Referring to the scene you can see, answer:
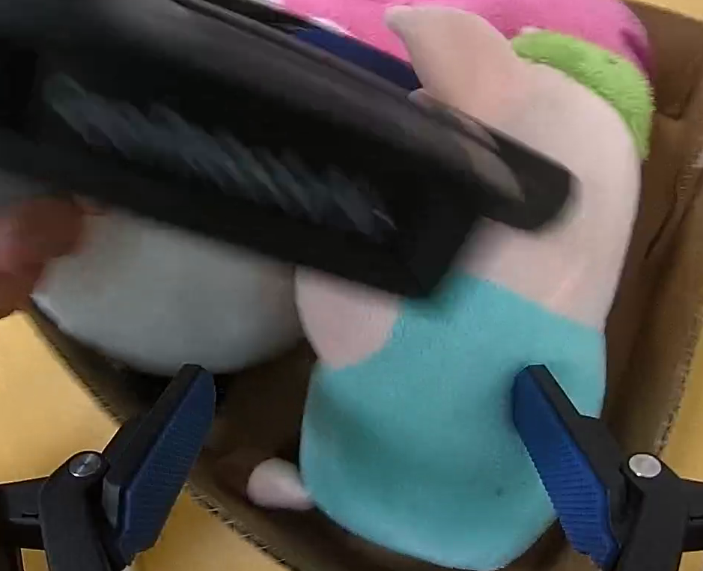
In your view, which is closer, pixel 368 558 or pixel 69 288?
pixel 69 288

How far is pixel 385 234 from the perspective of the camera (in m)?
0.070

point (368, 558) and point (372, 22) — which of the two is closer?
point (368, 558)

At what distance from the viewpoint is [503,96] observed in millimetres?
107

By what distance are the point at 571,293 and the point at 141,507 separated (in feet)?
0.355

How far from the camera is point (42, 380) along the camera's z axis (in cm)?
24.9

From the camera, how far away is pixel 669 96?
0.234 metres

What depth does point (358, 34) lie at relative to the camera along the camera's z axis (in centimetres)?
20.4

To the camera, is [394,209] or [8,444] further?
[8,444]

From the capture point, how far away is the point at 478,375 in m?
0.111

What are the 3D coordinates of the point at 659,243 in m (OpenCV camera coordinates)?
(0.165, -0.019, 0.207)

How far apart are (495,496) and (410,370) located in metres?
0.047

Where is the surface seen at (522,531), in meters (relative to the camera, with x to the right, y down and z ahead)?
(0.052, 0.077, 0.121)

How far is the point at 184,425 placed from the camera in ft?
0.313

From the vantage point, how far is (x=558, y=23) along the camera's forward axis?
153 mm

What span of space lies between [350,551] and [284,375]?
9.1 centimetres

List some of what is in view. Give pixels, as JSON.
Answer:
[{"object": "cardboard box", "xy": [674, 206]}]

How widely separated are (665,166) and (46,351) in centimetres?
42.4
